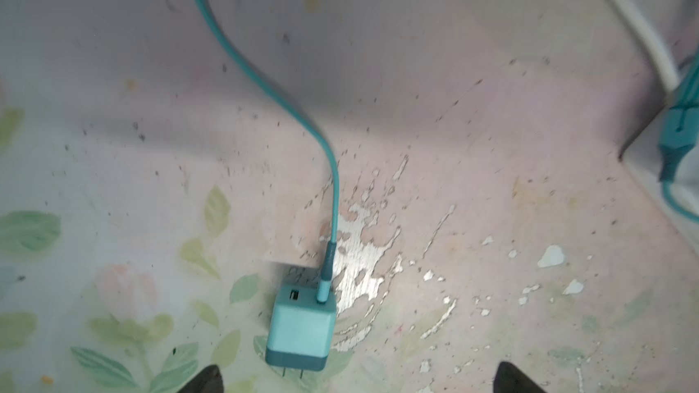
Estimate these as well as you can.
(1) How far is the loose mint plug at (300, 330) from where the fingertips are? (in m)
Solution: 0.087m.
